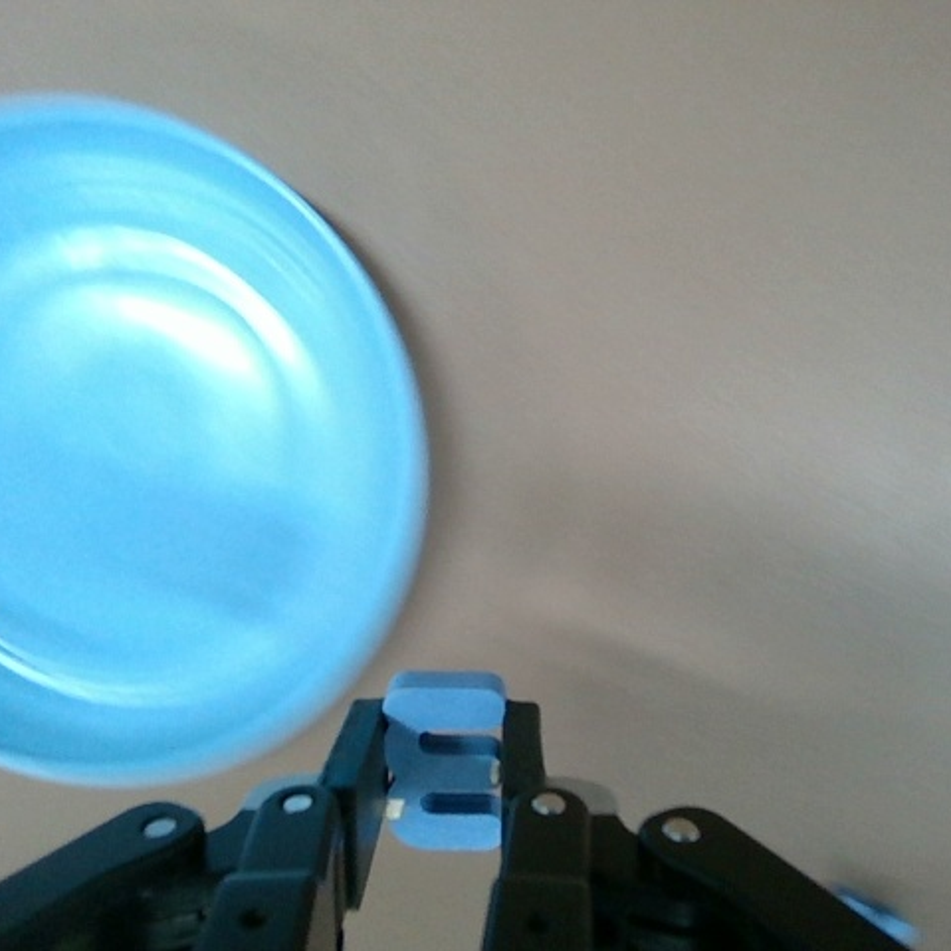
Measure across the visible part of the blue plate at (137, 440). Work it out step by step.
Actual size: about 19.6 cm
Opposite edges: (137, 107), (137, 781)
Apparent size = 781 - 107 = 674 px
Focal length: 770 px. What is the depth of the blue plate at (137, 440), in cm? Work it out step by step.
Distance = focal length * actual size / apparent size = 770 * 19.6 / 674 = 22.4 cm
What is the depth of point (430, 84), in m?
0.233
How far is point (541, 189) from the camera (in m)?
0.236
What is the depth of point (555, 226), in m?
0.238
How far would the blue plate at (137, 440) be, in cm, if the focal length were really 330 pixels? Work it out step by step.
Distance = focal length * actual size / apparent size = 330 * 19.6 / 674 = 9.6 cm
